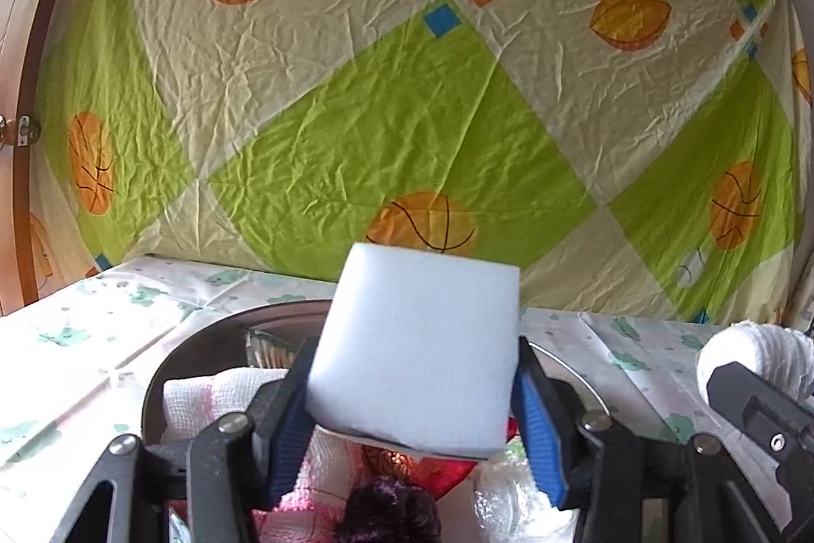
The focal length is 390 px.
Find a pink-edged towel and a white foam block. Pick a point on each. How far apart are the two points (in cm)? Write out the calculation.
Pink-edged towel: at (296, 533), depth ≈ 12.8 cm
White foam block: at (417, 353), depth ≈ 10.0 cm
Gap across the image ≈ 10.6 cm
Depth gap = 12.8 − 10.0 = 2.8 cm
Straight-line distance = √(gap across the image² + depth gap²) = √(10.6² + 2.8²) = 11.0 cm
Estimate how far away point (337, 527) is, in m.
0.136
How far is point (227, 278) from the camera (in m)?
0.520
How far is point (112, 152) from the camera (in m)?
0.471
